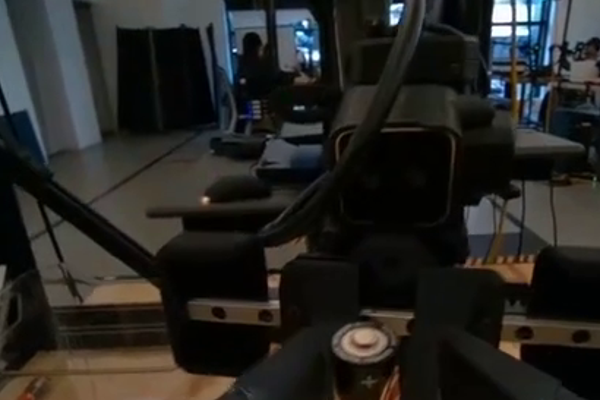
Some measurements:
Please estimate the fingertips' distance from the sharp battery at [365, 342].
1.2 centimetres
